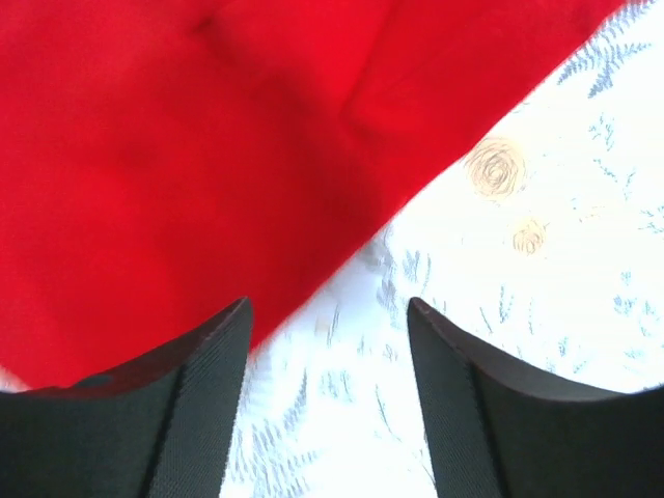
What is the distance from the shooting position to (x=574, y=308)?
23.1cm

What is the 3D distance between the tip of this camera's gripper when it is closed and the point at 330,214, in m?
0.071

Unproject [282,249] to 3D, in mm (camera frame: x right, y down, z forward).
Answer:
(-26, -2, 210)

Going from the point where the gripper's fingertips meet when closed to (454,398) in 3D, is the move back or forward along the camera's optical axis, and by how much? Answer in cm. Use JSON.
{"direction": "back", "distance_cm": 5.7}

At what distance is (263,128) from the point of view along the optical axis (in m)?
0.201

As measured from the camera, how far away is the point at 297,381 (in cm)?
22.9

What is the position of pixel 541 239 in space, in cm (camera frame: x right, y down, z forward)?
(11.6, -0.8, 22.5)

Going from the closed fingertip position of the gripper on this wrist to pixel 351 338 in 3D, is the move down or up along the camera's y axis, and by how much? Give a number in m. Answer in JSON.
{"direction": "down", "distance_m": 0.028}

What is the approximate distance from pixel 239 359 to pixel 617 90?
0.236 metres

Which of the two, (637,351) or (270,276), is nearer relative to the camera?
(270,276)

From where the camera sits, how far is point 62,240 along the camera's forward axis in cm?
20.5

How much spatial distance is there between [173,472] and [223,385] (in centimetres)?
3.3

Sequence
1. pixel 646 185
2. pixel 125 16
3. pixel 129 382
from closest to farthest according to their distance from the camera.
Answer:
pixel 129 382, pixel 125 16, pixel 646 185

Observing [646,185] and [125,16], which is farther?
[646,185]

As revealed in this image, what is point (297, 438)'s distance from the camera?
234mm

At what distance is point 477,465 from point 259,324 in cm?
15.3

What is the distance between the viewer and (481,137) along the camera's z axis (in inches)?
8.50

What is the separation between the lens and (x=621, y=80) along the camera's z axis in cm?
21.6

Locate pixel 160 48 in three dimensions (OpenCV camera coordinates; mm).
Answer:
(-84, -100, 196)

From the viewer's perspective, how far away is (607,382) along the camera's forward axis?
23.8 centimetres

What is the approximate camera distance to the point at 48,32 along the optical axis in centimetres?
19.4

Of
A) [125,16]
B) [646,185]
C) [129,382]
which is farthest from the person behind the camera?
[646,185]

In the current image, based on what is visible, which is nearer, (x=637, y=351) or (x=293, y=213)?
(x=293, y=213)

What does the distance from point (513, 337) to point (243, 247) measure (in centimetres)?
15.9

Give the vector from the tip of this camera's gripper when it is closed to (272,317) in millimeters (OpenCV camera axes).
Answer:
(-30, 15, 67)

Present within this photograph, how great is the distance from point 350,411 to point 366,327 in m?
0.051

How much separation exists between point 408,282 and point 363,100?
0.098 m
